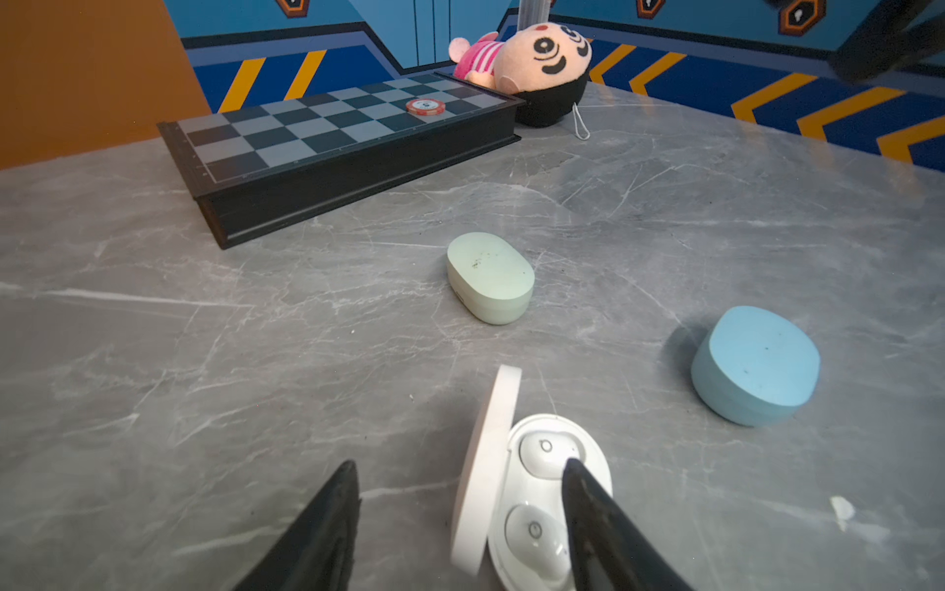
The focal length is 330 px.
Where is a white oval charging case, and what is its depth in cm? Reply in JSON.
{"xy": [496, 483], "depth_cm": 9.1}
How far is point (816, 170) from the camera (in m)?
0.346
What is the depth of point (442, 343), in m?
0.183
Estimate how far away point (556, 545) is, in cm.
10.9
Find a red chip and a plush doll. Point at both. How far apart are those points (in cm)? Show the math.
Red chip: at (421, 105), depth ≈ 33.5 cm
Plush doll: at (536, 66), depth ≈ 35.7 cm
Offset across the image ≈ 13.2 cm
Depth offset = 35.7 − 33.5 = 2.2 cm
Straight-line distance = √(offset across the image² + depth offset²) = √(13.2² + 2.2²) = 13.4 cm
